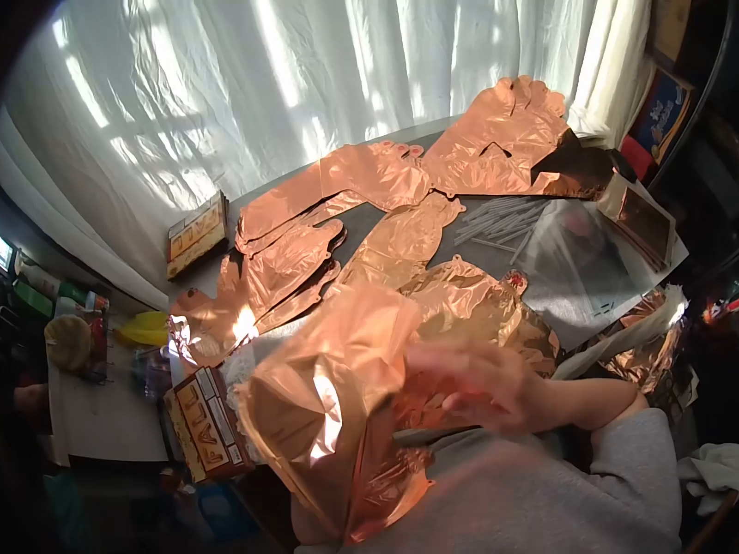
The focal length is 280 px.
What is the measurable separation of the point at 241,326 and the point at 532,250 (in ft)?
1.776

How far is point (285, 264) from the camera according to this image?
0.511 meters

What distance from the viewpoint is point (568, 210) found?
0.440 metres

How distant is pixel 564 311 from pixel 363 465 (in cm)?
37.9

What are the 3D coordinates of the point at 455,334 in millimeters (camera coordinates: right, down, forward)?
(126, 85, 401)

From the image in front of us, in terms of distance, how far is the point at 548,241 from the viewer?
42.1 centimetres

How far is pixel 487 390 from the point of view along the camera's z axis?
0.190m

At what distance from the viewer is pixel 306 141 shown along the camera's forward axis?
606mm

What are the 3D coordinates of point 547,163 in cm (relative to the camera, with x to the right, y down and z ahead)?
(37.3, -24.6, 48.1)

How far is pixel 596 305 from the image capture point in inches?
14.22

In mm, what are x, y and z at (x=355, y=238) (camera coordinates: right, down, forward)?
(-26, -69, 511)

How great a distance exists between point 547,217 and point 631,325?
0.462 metres

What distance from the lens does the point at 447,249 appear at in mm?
461

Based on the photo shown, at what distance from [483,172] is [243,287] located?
20.92 inches

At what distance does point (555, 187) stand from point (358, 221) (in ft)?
1.329

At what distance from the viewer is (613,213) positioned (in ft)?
1.318

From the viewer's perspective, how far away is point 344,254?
1.645 ft
